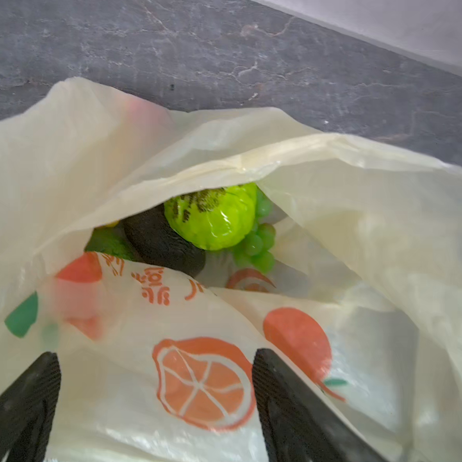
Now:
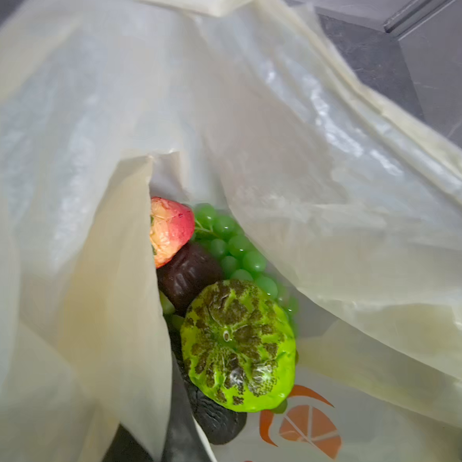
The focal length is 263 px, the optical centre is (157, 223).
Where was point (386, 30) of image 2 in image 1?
out of view
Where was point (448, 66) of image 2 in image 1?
out of view
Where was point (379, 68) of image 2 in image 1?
[460, 116]
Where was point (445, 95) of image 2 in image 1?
out of view
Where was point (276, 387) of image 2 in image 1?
moved
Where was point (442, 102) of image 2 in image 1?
out of view
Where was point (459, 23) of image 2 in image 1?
out of view
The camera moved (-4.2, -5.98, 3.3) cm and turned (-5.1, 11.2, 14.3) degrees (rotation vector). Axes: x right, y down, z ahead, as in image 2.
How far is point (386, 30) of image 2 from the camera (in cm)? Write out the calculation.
In image 1: out of view, so can't triangulate
Depth by eye ≈ 54.9 cm
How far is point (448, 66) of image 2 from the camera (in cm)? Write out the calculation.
In image 1: out of view, so can't triangulate
Depth by eye ≈ 50.1 cm
